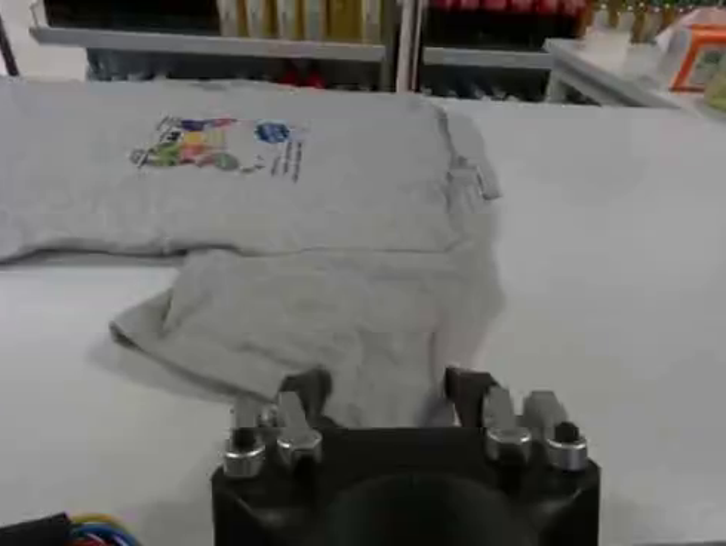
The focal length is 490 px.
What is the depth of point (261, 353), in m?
0.226
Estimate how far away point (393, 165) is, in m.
0.414
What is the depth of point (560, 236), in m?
0.349
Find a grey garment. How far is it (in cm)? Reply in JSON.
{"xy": [264, 318], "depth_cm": 24.5}
